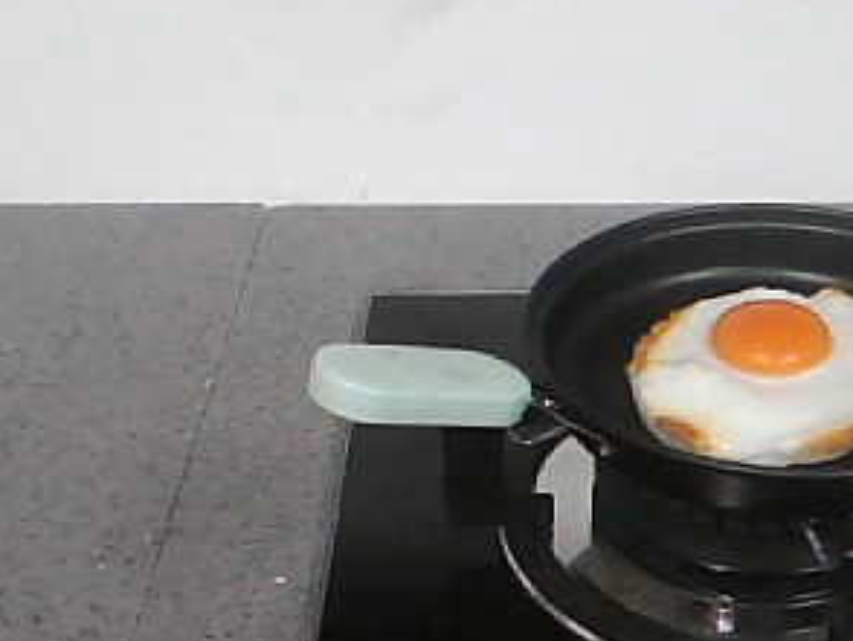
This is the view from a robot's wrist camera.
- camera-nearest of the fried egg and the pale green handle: The pale green handle
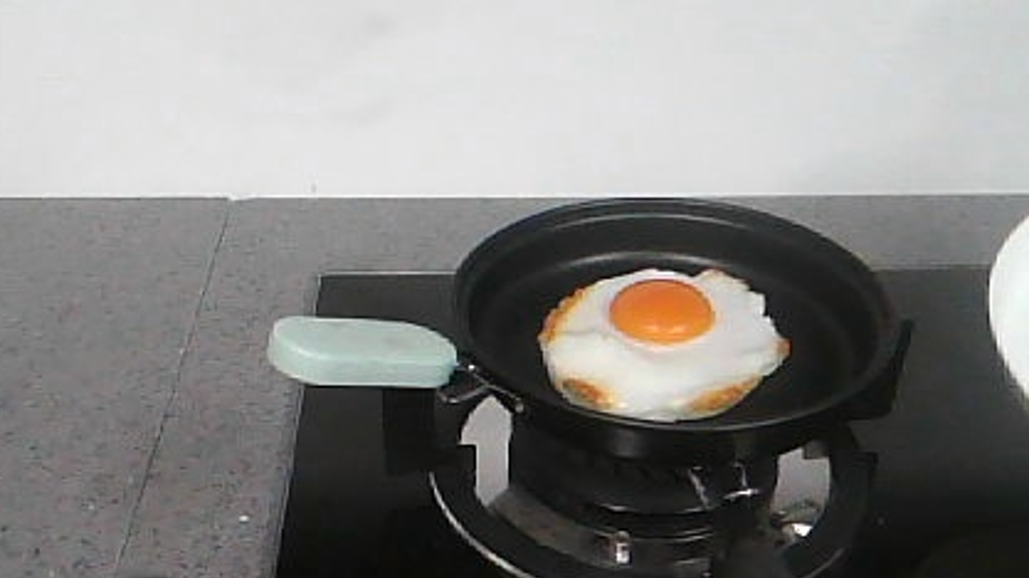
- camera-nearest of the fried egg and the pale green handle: The pale green handle
